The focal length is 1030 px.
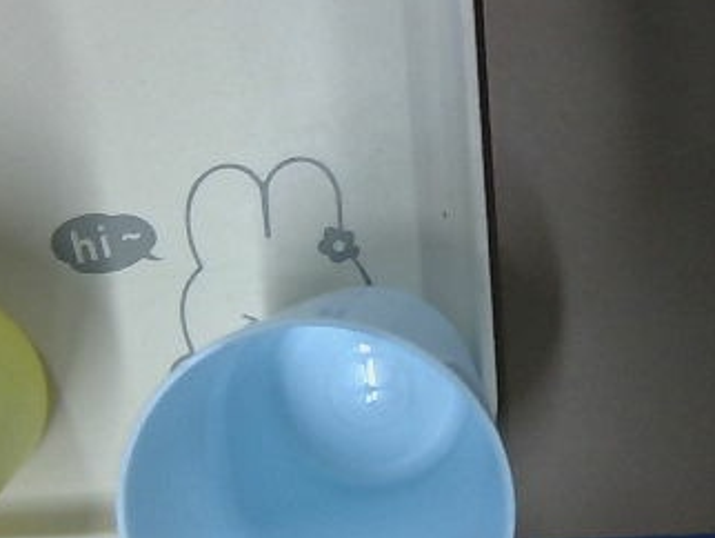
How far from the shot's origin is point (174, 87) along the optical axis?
275 millimetres

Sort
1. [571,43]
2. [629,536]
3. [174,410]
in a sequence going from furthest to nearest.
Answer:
[629,536] > [571,43] > [174,410]

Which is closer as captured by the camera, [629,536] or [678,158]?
[678,158]

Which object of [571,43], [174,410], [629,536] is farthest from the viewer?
[629,536]

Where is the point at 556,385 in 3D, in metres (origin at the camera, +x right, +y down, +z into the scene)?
(0.054, 0.032, 0.275)

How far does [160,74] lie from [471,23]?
0.270 ft

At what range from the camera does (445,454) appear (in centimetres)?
27.1

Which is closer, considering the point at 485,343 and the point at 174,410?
the point at 174,410

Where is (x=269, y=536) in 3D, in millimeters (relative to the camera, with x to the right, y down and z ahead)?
(-19, 60, 238)

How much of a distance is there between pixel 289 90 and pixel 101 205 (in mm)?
60

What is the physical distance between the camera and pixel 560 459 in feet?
0.916

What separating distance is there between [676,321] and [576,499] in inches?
2.22

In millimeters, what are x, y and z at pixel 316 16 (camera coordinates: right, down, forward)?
(-11, -65, 266)

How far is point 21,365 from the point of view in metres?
0.280

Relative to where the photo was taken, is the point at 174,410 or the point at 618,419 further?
the point at 618,419

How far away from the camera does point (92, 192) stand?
0.929ft

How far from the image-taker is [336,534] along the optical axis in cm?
24.7

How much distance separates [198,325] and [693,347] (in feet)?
0.437

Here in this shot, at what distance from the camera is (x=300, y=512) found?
0.827ft

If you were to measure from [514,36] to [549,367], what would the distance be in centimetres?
8.8

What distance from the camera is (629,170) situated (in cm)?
26.2

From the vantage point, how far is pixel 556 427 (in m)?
0.278

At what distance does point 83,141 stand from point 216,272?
0.160ft
